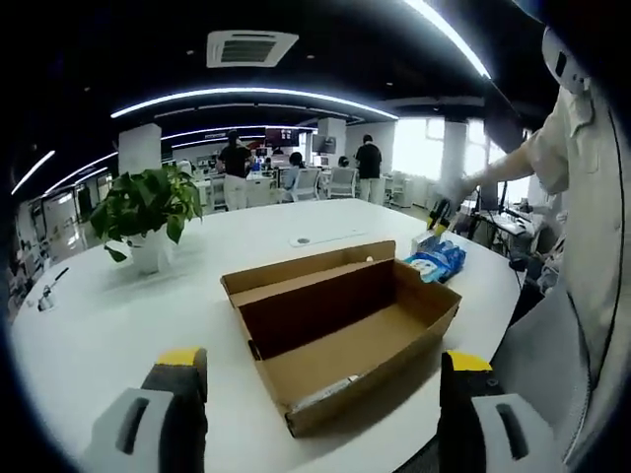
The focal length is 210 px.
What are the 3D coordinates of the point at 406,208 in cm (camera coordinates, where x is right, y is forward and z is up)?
(190.2, 450.4, 113.3)

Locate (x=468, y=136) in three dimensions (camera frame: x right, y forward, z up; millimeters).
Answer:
(3091, 3107, 2596)

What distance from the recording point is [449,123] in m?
3.35

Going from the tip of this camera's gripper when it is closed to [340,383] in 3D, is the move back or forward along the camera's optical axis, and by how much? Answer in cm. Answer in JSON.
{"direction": "forward", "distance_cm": 8.8}

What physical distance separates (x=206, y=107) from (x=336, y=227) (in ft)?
16.52

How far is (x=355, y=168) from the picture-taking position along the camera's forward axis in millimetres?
3256

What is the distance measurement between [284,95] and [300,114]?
1.68 m

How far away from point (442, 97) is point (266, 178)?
3842 millimetres

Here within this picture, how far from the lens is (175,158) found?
4413mm

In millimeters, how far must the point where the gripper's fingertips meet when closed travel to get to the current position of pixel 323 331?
212

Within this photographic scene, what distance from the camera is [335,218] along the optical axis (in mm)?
930

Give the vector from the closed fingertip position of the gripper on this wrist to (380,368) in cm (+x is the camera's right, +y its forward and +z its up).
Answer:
(5.6, 5.4, -5.8)

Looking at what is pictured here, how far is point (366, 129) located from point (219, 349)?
6439 millimetres

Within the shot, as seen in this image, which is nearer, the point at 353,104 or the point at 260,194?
the point at 260,194

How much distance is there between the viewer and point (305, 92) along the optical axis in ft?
10.33

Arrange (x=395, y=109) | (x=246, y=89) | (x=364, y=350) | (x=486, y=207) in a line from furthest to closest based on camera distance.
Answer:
1. (x=395, y=109)
2. (x=246, y=89)
3. (x=486, y=207)
4. (x=364, y=350)

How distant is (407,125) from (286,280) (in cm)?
556.4

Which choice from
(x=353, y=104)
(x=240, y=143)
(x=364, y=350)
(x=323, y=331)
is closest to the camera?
(x=364, y=350)

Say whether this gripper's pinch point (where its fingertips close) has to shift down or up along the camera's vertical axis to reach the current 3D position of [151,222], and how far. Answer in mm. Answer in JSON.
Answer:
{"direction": "up", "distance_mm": 136}

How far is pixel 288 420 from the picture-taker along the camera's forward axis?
0.13m

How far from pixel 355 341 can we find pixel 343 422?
0.452 feet

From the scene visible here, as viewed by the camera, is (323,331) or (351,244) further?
(351,244)

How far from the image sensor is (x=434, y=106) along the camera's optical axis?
10.933ft

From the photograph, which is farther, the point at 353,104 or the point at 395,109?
the point at 395,109

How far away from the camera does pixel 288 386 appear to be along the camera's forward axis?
22.9 cm

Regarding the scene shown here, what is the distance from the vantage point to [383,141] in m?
4.91

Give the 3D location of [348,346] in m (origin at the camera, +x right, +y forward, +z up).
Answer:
(0.036, 0.298, -0.138)
